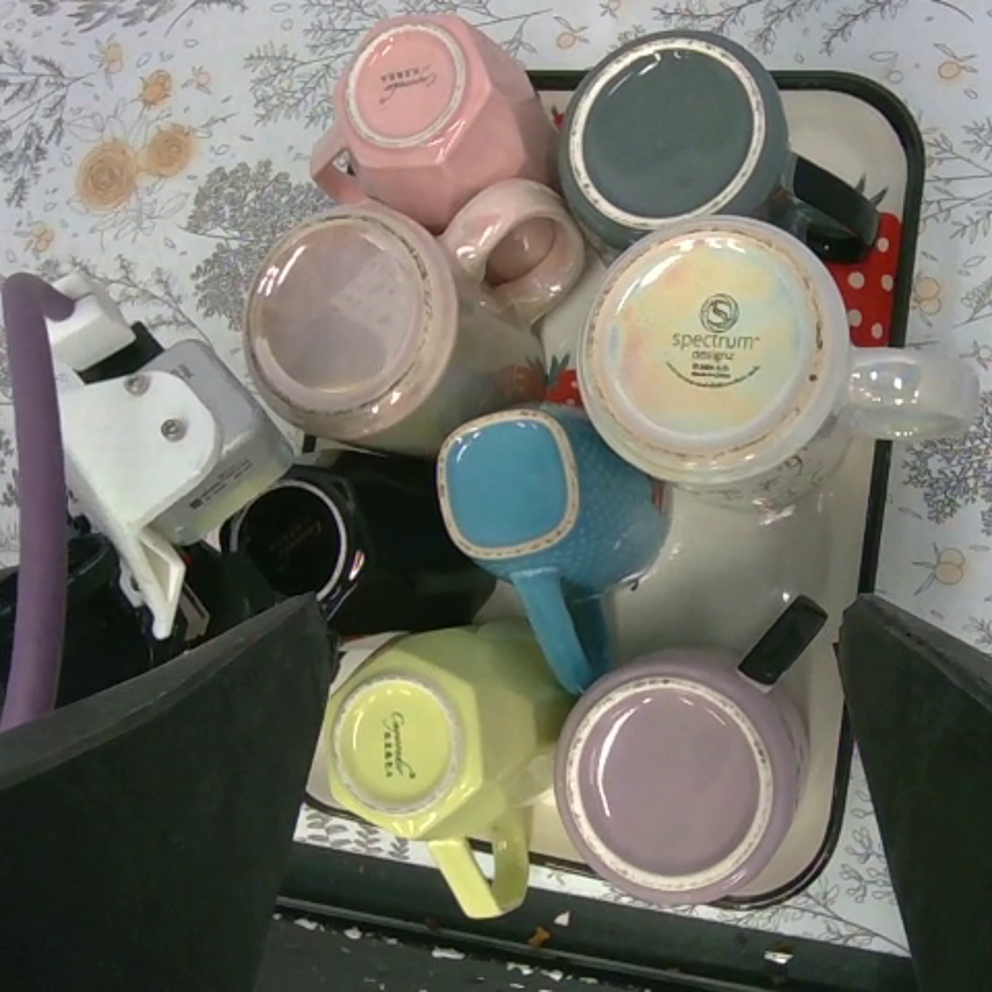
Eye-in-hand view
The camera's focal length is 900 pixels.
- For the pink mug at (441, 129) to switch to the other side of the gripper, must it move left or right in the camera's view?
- Right
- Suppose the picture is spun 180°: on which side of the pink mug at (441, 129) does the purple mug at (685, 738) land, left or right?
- Left
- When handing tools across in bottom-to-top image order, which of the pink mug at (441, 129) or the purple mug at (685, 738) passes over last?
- The pink mug
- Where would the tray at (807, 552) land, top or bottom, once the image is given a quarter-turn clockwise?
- Bottom
